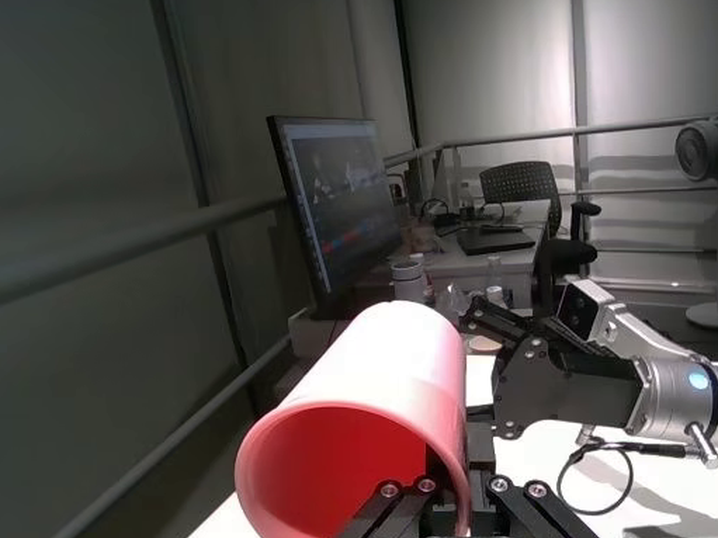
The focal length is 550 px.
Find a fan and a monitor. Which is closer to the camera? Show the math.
Fan: at (707, 145), depth ≈ 241.2 cm
Monitor: at (329, 158), depth ≈ 122.5 cm
Compare the depths: 122.5 < 241.2
Closer to the camera: monitor
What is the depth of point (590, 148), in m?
3.100
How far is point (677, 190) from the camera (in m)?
3.016
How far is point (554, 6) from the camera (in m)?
2.895
